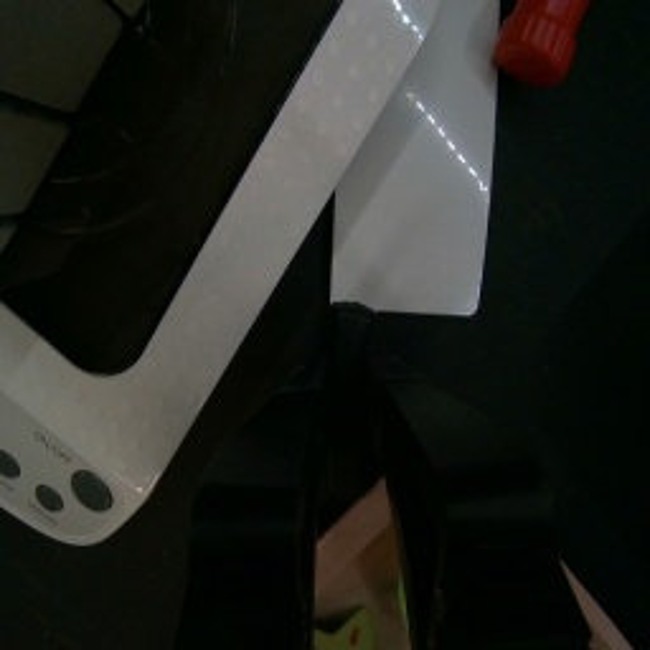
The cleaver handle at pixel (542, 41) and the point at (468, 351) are 7.9cm apart.
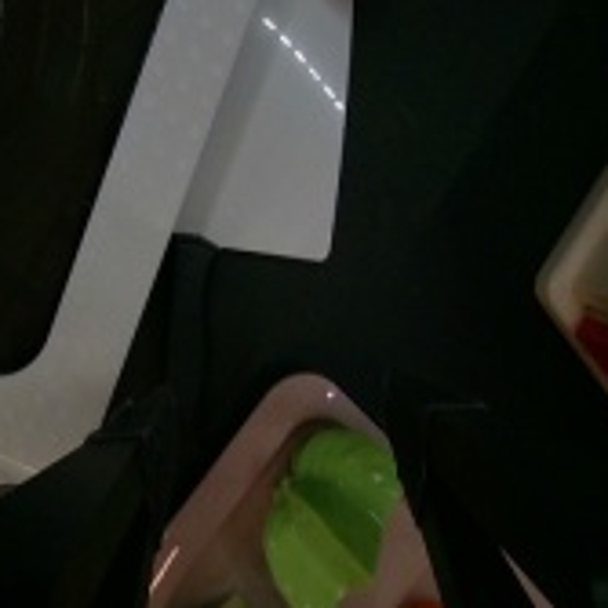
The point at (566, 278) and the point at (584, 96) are 4.9cm apart.
